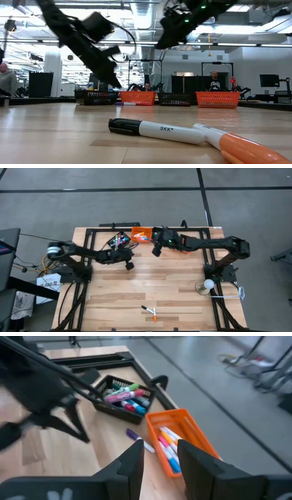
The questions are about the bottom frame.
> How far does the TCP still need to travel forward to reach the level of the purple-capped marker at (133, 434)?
~228 mm
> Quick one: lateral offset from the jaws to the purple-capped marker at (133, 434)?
left 44 mm
